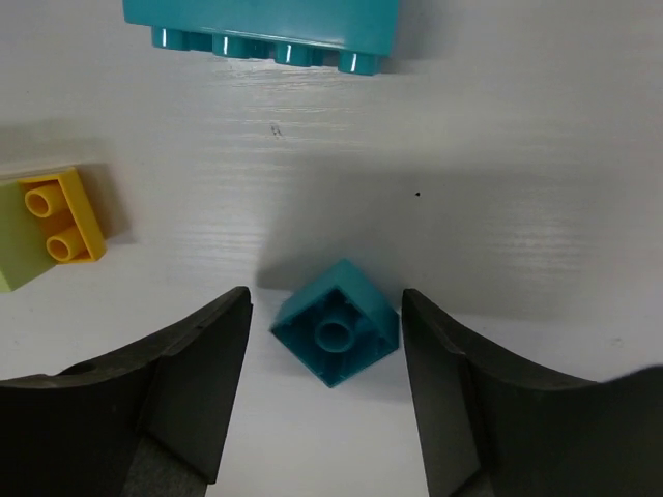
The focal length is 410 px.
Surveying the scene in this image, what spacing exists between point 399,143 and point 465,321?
0.070 metres

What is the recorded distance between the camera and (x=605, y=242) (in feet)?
0.431

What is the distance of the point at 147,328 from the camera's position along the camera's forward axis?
0.573 ft

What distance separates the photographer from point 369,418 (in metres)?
0.178

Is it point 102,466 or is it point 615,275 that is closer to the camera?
point 102,466

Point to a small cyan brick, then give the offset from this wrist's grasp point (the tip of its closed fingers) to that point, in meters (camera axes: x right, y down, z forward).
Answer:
(337, 324), offset (0.005, 0.008, -0.010)

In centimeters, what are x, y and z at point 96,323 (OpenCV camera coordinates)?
(-10.8, 3.4, 17.8)

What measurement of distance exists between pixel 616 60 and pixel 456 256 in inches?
2.83

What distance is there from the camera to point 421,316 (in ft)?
0.367

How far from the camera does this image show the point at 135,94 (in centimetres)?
13.3

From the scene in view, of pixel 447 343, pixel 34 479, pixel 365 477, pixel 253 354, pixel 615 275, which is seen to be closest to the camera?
pixel 34 479

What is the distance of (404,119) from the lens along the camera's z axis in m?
0.125

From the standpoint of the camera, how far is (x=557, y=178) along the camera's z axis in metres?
0.125

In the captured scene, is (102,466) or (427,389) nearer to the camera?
(102,466)

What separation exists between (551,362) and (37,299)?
0.216 m

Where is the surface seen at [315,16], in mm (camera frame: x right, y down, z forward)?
(-6, -51, 89)

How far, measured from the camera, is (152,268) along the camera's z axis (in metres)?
0.161

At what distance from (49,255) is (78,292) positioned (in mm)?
38
